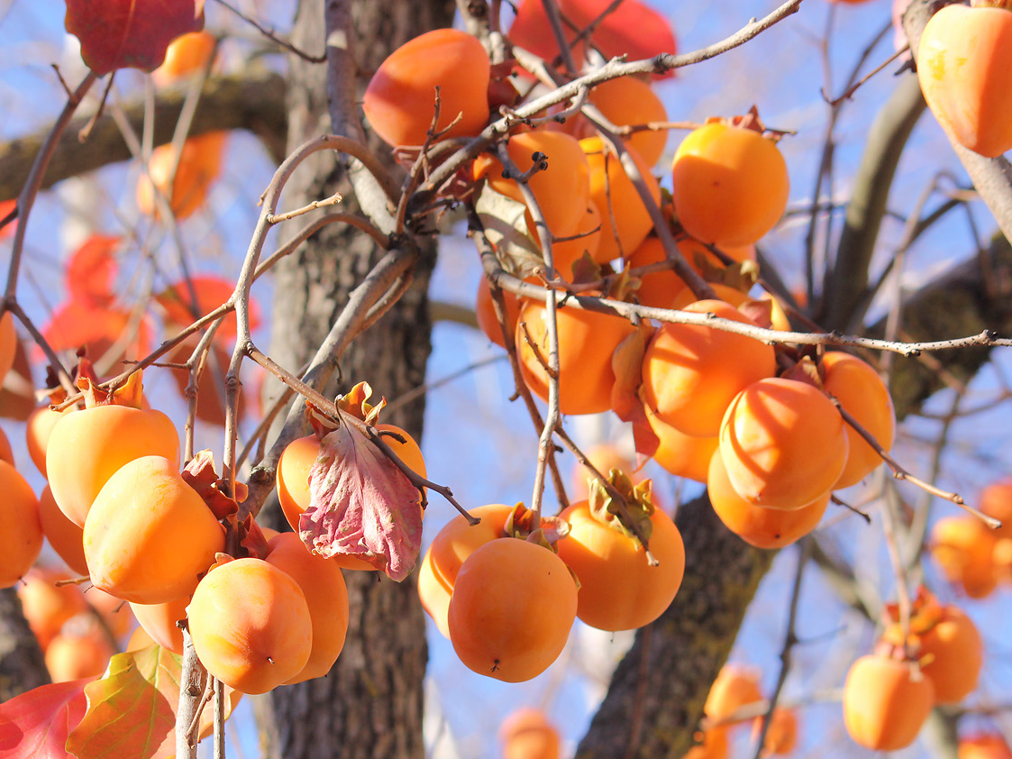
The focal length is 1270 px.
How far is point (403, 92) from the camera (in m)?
0.686
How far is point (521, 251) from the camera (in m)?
0.658
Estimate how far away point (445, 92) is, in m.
0.682
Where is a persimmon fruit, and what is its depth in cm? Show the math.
Location: (150, 534)
Endpoints: (150, 455), (150, 603)
Span in the image = 603 - 455 = 148 px
Physical span ≈ 5.9 cm
Distance from the camera = focal length · physical span / span in the image = 1270 · 5.9 / 148 = 50.6 cm
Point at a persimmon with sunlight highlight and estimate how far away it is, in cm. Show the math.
Location: (621, 558)
Endpoints: (611, 474), (631, 630)
Span in the image = √((631 - 611)² + (630 - 474)²) = 157 px
Physical span ≈ 7.4 cm
Distance from the camera = focal length · physical span / span in the image = 1270 · 7.4 / 157 = 59.9 cm
